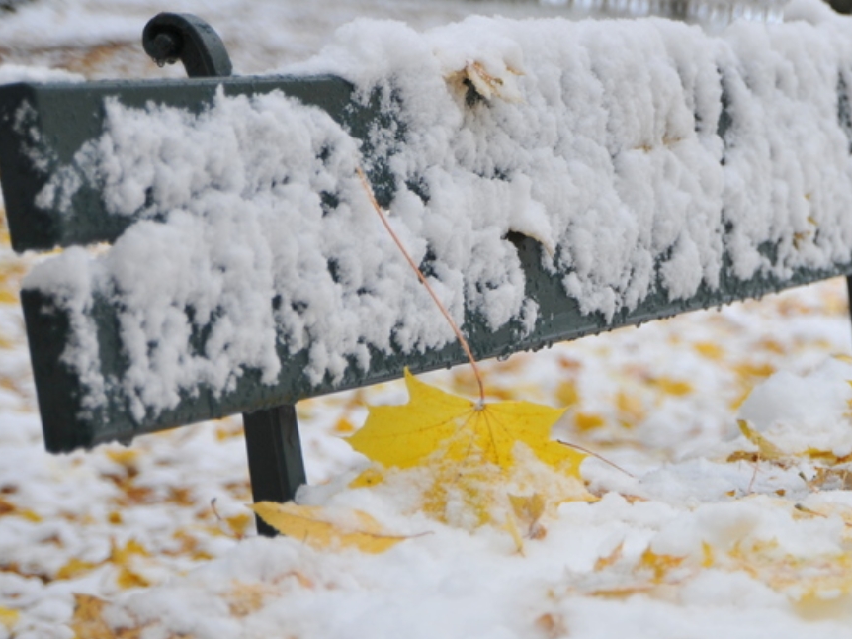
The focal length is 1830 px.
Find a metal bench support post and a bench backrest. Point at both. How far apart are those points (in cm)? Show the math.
Metal bench support post: at (276, 418), depth ≈ 144.7 cm
Bench backrest: at (469, 200), depth ≈ 152.9 cm
Offset across the image ≈ 23.2 cm
Depth offset = 152.9 - 144.7 = 8.2 cm
Total distance = sqrt(offset across the image^2 + depth offset^2) = sqrt(23.2^2 + 8.2^2) = 24.6 cm
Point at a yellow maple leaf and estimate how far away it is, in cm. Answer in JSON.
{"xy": [462, 429], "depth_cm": 137.9}
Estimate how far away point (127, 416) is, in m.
1.27
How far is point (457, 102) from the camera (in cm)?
152.0
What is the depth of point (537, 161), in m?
1.60
